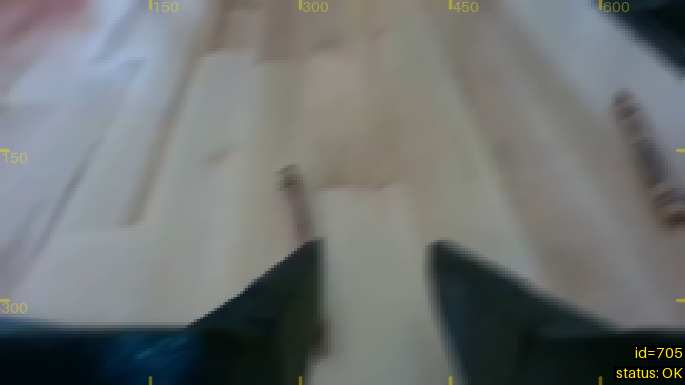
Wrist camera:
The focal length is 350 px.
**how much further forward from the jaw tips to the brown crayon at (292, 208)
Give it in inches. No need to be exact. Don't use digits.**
two inches

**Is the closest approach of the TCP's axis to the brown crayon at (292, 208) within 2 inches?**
yes

